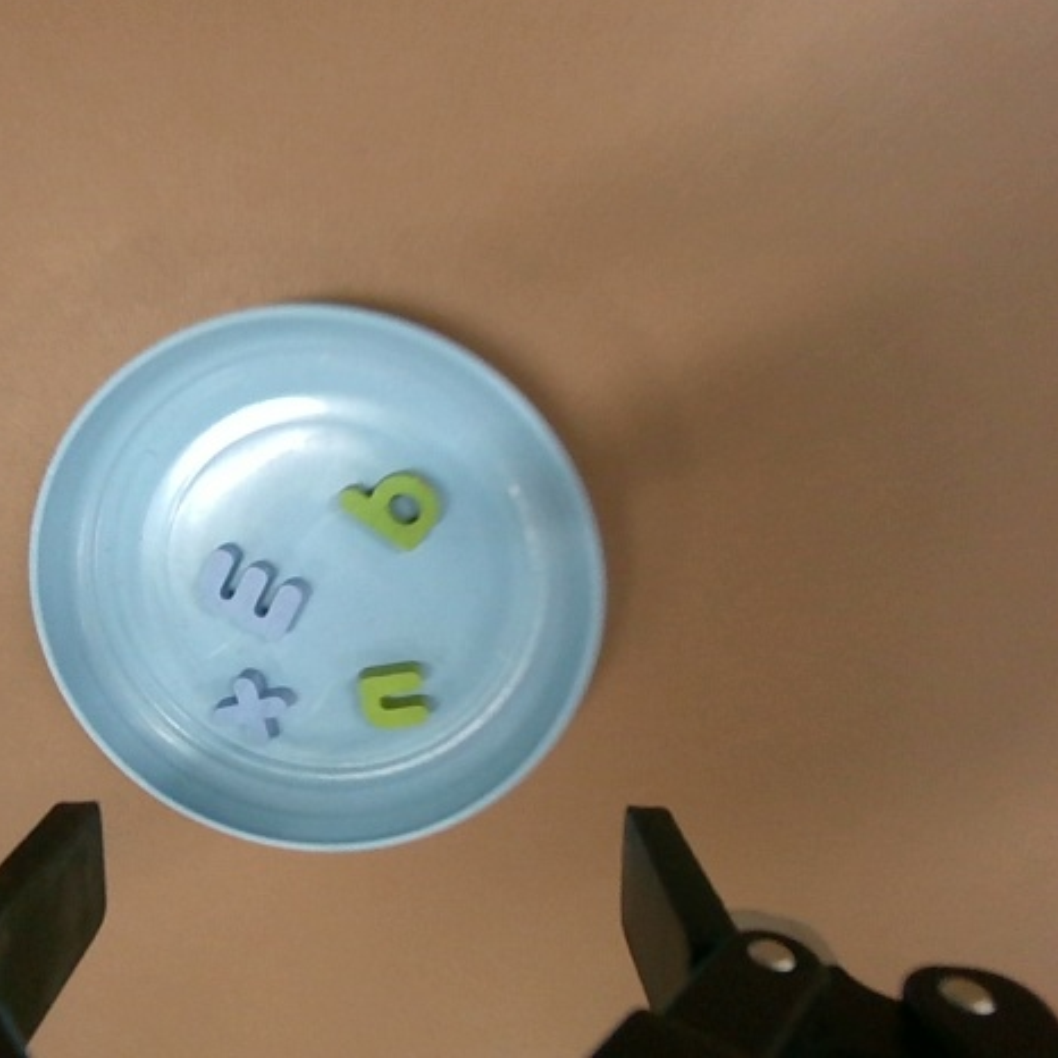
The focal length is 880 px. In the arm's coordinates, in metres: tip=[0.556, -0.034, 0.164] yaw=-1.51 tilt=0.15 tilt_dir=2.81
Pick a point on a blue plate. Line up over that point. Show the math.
Blue plate: at (316, 557)
Going straight down, the gripper lands at: (416, 591)
Offset right in the picture ≈ -0.036 m
Offset up in the picture ≈ 0.013 m
Picture right, in the arm's axes = (cos(yaw), sin(yaw)) = (cos(-1.51), sin(-1.51)) = (0.061, -0.998)
Picture up, in the arm's axes = (-sin(yaw), cos(yaw)) = (0.998, 0.061)
Move = offset right × picture right + offset up × picture up = -0.036 × (0.061, -0.998) + 0.013 × (0.998, 0.061) = (0.011, 0.037) m
New position = tip + move = (0.556, -0.034) + (0.011, 0.037) = (0.567, 0.003) m
Length of the move = √(0.011² + 0.037²) = 0.039 m
Lined up already (within 0.02 m)? 0.039 ≥ 0.02, so no
